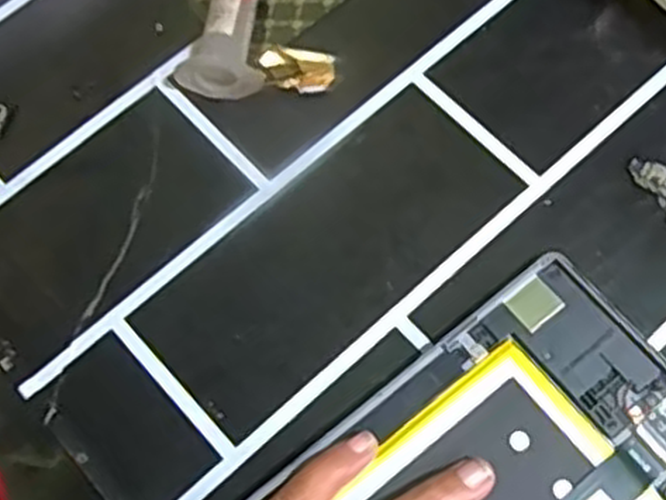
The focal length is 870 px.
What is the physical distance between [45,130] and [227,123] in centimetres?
7.1

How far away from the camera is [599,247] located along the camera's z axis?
31.6 cm

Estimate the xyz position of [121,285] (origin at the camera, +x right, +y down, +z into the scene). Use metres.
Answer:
(-0.077, 0.013, 0.321)

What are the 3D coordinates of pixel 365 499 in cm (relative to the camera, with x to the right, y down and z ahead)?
(1.1, 8.3, 28.3)

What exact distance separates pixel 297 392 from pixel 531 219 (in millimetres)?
108

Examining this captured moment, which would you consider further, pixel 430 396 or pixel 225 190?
pixel 225 190

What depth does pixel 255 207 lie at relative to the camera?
1.093 ft

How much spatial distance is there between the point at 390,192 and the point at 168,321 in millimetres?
96

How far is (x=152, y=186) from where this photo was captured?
33.8cm

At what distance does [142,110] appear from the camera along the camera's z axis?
13.99 inches

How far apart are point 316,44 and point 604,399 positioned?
18.1 centimetres

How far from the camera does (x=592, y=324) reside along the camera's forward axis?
30.0 centimetres

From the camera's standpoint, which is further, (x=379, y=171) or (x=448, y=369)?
(x=379, y=171)

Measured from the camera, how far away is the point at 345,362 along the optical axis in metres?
0.307

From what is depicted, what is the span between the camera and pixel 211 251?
1.078 ft

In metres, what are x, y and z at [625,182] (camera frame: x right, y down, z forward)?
(0.111, -0.025, 0.325)

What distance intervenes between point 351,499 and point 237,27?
185 mm

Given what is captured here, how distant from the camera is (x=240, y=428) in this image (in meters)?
0.300

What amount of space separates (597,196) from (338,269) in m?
0.102

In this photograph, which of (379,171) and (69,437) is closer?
(69,437)

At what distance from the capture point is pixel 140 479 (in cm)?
29.6
